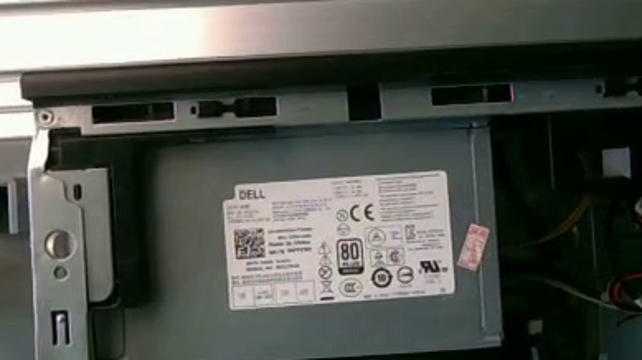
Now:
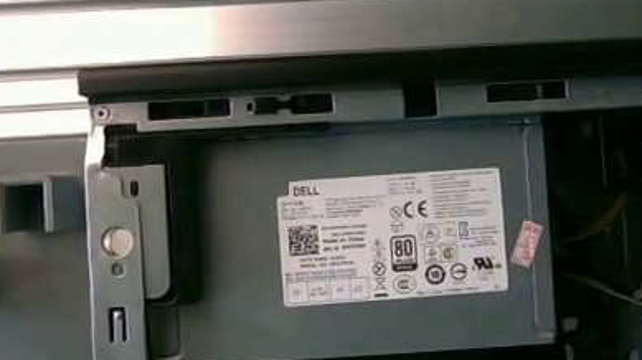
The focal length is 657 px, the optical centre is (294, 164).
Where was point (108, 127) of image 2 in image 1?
[52, 131]
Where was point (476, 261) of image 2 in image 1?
[422, 265]
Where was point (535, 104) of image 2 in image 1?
[480, 108]
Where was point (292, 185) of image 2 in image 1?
[239, 189]
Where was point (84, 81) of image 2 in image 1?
[27, 85]
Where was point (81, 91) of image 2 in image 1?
[24, 95]
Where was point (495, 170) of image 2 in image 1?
[442, 174]
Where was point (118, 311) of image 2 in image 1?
[60, 314]
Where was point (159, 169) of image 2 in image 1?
[102, 172]
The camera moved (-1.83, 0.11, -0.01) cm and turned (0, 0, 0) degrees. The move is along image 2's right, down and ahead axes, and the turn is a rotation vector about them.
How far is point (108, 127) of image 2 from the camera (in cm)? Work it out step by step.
In image 1: (52, 131)
Lens distortion: small
With the camera's turn undone = (52, 131) rotated by (0, 0, 0) degrees = (52, 131)
Parallax in x = 52 − 108 = -56 px
Pixels from centre = 52 − 294 = -242 px
Depth = (focal length × move right − pixels from centre × move ahead) / parallax = (657 × (-1.83) − (-242) × (-0.01)) / (-56) = (-1202.31 − 2.42) / (-56) = -1204.73 / (-56) = 21.5 cm
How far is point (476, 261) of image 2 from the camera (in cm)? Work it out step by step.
In image 1: (422, 265)
Lens distortion: small
With the camera's turn undone = (422, 265) rotated by (0, 0, 0) degrees = (422, 265)
Parallax in x = 422 − 476 = -54 px
Pixels from centre = 422 − 294 = 128 px
Depth = (focal length × move right − pixels from centre × move ahead) / parallax = (657 × (-1.83) − 128 × (-0.01)) / (-54) = (-1202.31 − (-1.28)) / (-54) = -1201.03 / (-54) = 22.2 cm
